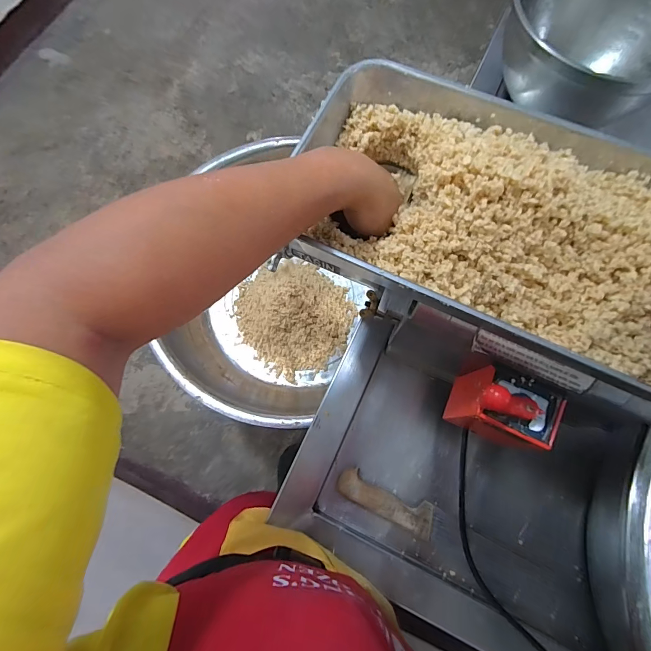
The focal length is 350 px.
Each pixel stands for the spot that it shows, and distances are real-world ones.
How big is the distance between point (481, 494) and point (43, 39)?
9.225ft

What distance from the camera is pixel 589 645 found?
442 millimetres

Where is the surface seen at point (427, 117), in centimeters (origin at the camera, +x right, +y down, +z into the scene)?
(9.6, -19.6, 33.0)

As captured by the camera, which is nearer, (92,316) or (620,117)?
(92,316)

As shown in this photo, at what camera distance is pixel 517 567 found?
18.57 inches

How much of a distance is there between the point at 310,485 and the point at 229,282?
14.37 inches

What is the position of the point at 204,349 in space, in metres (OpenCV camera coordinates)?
(-0.305, 0.060, 0.880)

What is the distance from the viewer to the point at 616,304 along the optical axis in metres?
0.276

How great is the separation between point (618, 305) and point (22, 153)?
8.192 feet

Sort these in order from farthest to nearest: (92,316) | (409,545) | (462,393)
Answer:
(409,545) > (462,393) > (92,316)

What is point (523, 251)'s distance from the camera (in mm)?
288

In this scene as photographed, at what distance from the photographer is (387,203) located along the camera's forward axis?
288 millimetres

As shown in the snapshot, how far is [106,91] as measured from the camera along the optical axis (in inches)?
73.25

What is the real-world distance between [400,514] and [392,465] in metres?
0.064

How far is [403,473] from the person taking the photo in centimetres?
50.0

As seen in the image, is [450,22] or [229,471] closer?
[229,471]

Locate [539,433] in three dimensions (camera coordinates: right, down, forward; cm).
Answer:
(20.9, 10.5, 34.2)

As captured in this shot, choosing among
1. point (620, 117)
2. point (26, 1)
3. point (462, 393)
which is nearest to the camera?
point (462, 393)

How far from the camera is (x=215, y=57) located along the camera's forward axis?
194.9 cm

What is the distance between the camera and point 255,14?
2.001 meters

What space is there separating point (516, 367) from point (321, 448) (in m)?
0.277

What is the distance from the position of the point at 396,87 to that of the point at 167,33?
2.356 m

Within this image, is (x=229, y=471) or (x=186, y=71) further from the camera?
(x=186, y=71)
